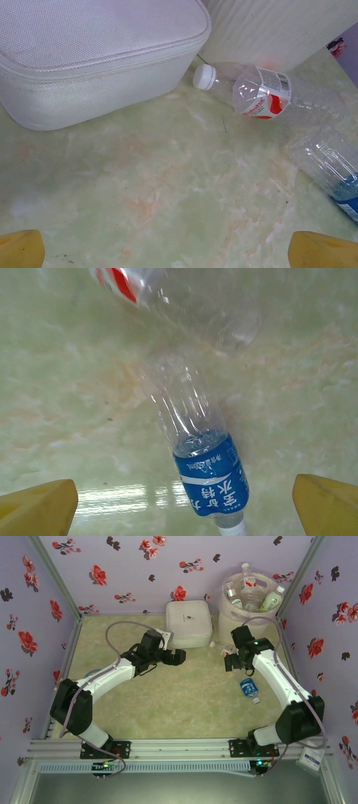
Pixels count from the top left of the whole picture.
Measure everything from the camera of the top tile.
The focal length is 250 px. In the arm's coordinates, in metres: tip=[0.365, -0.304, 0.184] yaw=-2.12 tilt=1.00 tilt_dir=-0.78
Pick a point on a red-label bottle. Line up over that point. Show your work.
Red-label bottle: pixel (262, 96)
Going straight down, the gripper lands at: (107, 252)
Gap right in the picture ~ 0.166 m
Gap up in the picture ~ 0.187 m
Picture right, in the arm's axes = (cos(yaw), sin(yaw)) = (cos(-2.12), sin(-2.12)) = (-0.522, -0.853)
Picture up, in the arm's axes = (-sin(yaw), cos(yaw)) = (0.853, -0.522)
Move = gap right * picture right + gap up * picture up = 0.166 * (-0.522, -0.853) + 0.187 * (0.853, -0.522) = (0.073, -0.239) m
Goal = tip + move = (0.365, -0.304) + (0.073, -0.239) = (0.438, -0.543) m
Length of the move = sqrt(0.073**2 + (-0.239)**2) = 0.250 m
Lined up before moving (within 0.02 m)? 0.250 >= 0.02, so no
